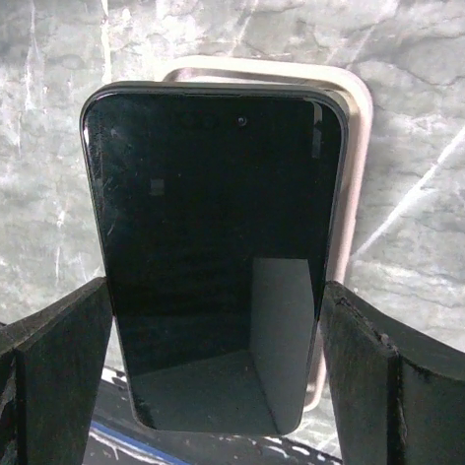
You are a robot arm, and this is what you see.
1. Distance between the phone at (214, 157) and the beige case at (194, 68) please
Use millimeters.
53
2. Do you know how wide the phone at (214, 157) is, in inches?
2.8
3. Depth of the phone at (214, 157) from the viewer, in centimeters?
11.6
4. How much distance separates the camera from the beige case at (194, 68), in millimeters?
152
